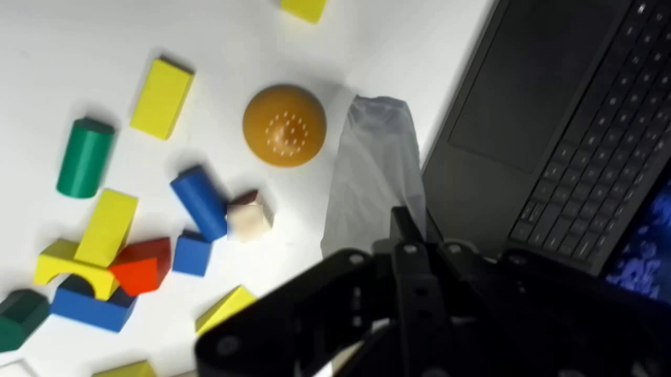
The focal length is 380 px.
Prompt: relative to the keyboard at (614, 140), is the yellow cube at (103, 240) left or right in the picture?
Response: Left.

Prompt: To end up at the keyboard at (614, 140), should the yellow block at (169, 80) be nudged left or right?
Response: Right.

Prompt: For reaching the yellow block at (169, 80), does the keyboard at (614, 140) go up or down in the picture?
Response: Up.

